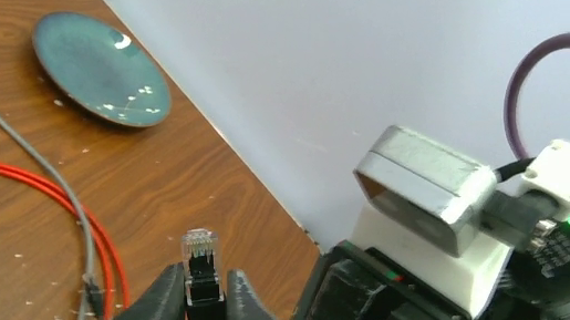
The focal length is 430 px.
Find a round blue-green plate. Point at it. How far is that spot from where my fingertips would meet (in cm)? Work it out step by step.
Where the fingertips would meet: pixel (205, 275), depth: about 14.8 cm
Round blue-green plate: pixel (93, 61), depth: about 63.5 cm
Forward = object depth - fingertip depth = 63.5 - 14.8 = 48.7 cm
Right of the fingertips: about -19.3 cm
Down from the fingertips: about -23.5 cm
Distance = sqrt(forward^2 + right^2 + down^2) = sqrt(48.7^2 + (-19.3)^2 + (-23.5)^2) = 57.4 cm
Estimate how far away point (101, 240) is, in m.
0.48
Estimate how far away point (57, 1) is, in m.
0.67
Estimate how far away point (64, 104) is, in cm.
56.1
